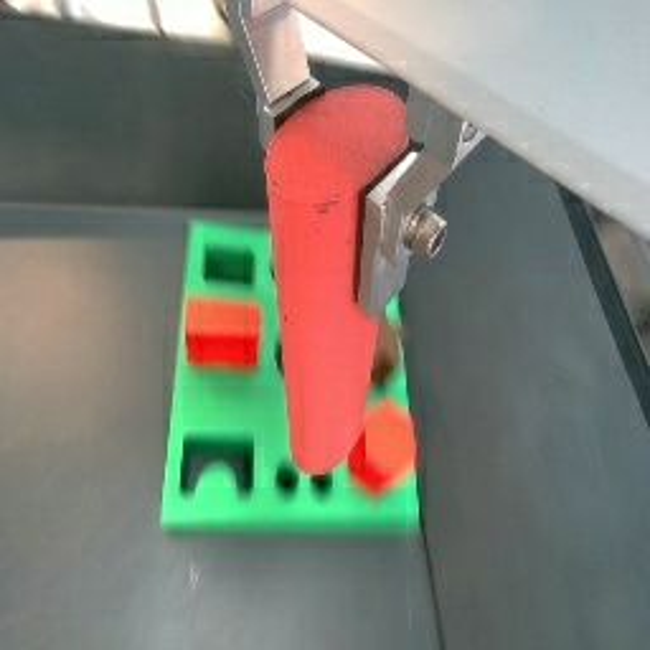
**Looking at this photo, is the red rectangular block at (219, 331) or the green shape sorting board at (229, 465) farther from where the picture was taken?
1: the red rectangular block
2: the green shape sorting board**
2

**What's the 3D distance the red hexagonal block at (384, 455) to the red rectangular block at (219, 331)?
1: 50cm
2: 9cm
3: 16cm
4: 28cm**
3

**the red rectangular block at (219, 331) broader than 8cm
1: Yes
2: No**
2

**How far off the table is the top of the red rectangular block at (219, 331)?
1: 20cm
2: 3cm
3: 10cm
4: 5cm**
3

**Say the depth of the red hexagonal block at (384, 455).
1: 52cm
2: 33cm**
2

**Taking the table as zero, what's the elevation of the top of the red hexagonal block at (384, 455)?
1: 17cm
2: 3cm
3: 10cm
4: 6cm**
3

